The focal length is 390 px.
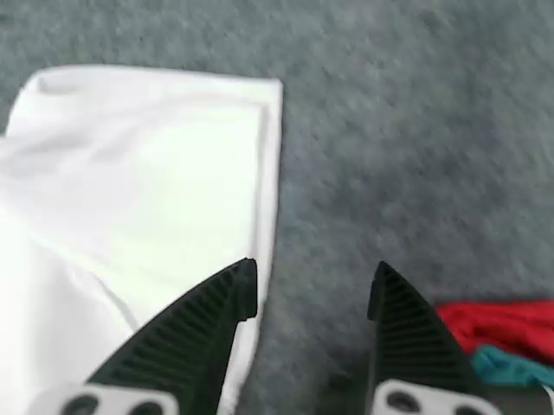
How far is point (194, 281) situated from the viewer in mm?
187

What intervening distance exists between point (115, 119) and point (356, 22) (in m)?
0.115

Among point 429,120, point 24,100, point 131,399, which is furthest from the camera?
point 429,120

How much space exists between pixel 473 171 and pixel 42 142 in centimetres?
20.1

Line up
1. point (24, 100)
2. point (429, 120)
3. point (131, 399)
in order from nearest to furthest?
1. point (131, 399)
2. point (24, 100)
3. point (429, 120)

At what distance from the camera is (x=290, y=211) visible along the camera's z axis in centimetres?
18.8

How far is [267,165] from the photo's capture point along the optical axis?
7.18 inches

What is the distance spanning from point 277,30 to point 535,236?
170 millimetres

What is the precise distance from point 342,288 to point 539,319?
105 mm

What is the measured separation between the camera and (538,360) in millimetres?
193

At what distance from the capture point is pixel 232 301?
0.112m

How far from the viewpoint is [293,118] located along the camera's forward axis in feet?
0.592

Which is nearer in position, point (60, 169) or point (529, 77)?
point (60, 169)

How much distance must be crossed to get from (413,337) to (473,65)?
0.151m

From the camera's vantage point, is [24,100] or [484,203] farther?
[484,203]

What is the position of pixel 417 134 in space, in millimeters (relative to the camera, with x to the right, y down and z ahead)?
(64, -36, 190)

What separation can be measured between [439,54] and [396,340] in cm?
14.7

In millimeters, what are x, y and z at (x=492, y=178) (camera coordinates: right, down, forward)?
(106, -15, 200)

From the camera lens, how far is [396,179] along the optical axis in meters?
0.193

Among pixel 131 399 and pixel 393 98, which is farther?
pixel 393 98

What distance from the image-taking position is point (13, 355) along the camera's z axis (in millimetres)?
180

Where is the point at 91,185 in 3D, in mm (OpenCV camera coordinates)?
(-85, -10, 173)

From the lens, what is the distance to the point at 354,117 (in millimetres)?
184
